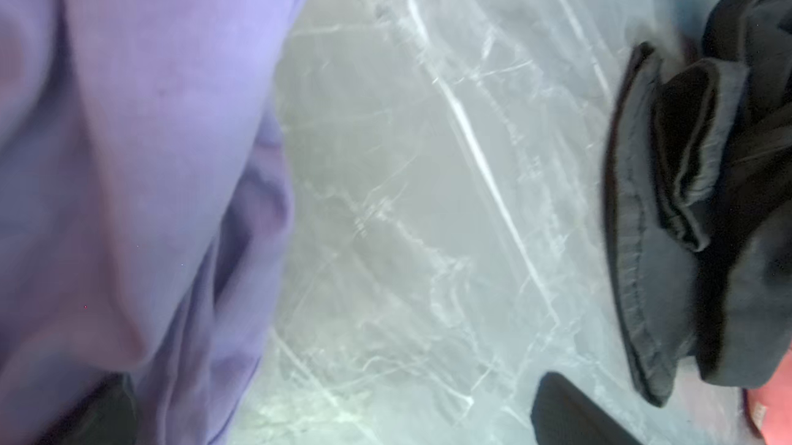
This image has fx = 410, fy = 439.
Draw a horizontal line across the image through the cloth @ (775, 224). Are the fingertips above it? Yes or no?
No
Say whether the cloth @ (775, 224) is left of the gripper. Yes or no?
No
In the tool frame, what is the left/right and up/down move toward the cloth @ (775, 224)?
253 millimeters to the right and 47 millimeters down
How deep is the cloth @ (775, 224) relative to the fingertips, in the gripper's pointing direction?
~132 millimeters
